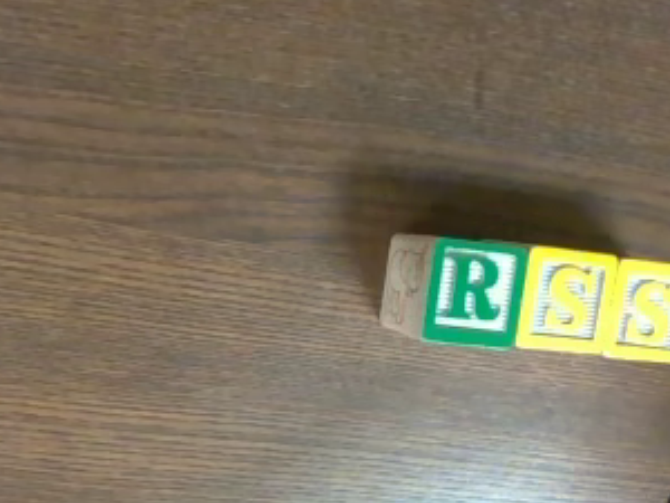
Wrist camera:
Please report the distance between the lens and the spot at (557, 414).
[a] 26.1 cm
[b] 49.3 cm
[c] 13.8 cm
a
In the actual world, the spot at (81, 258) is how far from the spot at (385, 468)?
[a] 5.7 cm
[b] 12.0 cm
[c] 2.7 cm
b
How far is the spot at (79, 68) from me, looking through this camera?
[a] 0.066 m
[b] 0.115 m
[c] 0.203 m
c
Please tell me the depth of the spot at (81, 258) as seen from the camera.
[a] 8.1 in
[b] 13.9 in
a
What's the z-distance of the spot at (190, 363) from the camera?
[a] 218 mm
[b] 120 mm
a
